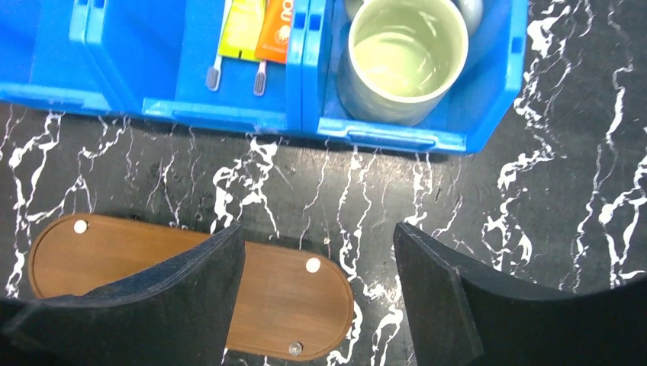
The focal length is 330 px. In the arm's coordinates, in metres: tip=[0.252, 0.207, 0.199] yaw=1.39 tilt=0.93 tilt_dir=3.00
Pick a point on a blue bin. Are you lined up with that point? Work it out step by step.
Blue bin: pixel (455, 131)
Spot straight below the gripper: (322, 214)
Gap right in the picture ≈ 0.124 m
Gap up in the picture ≈ 0.078 m
Picture right, in the arm's axes = (cos(yaw), sin(yaw)) = (cos(1.39), sin(1.39)) = (0.180, 0.984)
Picture up, in the arm's axes = (-sin(yaw), cos(yaw)) = (-0.984, 0.180)
Move = gap right * picture right + gap up * picture up = 0.124 * (0.180, 0.984) + 0.078 * (-0.984, 0.180) = (-0.054, 0.136) m
Goal = tip + move = (0.252, 0.207) + (-0.054, 0.136) = (0.198, 0.343) m
Length of the move = sqrt((-0.054)^2 + 0.136^2) = 0.146 m
Lined up (within 0.02 m)? 0.146 >= 0.02, so no
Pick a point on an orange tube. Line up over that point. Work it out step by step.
Orange tube: pixel (275, 32)
Spot straight below the gripper: (322, 214)
Gap right in the picture ≈ -0.046 m
Gap up in the picture ≈ 0.178 m
Picture right, in the arm's axes = (cos(yaw), sin(yaw)) = (cos(1.39), sin(1.39)) = (0.180, 0.984)
Picture up, in the arm's axes = (-sin(yaw), cos(yaw)) = (-0.984, 0.180)
Move = gap right * picture right + gap up * picture up = -0.046 * (0.180, 0.984) + 0.178 * (-0.984, 0.180) = (-0.183, -0.013) m
Goal = tip + move = (0.252, 0.207) + (-0.183, -0.013) = (0.069, 0.194) m
Length of the move = sqrt((-0.183)^2 + (-0.013)^2) = 0.183 m
Lined up to begin with (within 0.02 m)? 0.183 >= 0.02, so no
